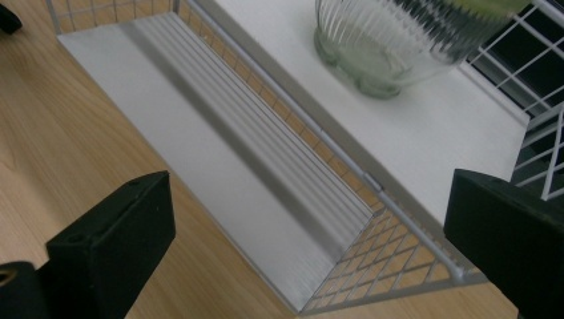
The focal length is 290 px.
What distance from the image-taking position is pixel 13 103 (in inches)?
10.96

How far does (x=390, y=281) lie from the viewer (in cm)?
32.9

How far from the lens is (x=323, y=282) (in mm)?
282

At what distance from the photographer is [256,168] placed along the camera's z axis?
322 mm

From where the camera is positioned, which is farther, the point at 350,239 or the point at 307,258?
the point at 350,239

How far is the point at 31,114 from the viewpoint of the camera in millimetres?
279

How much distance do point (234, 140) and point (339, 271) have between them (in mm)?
180

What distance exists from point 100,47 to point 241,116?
0.178 metres

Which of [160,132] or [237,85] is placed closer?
[160,132]

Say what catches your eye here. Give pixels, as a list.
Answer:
- jar (393, 40)

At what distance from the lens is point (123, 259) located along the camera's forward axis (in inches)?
2.50

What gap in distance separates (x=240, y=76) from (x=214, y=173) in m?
0.153

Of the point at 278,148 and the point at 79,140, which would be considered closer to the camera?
the point at 79,140

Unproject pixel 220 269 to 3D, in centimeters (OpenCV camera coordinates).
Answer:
(-5.7, 10.3, 27.0)

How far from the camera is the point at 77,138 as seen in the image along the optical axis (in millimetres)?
283

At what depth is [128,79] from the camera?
32.4cm

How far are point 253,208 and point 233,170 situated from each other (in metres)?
0.046

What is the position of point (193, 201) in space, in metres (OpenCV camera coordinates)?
(-0.089, 0.043, 0.294)
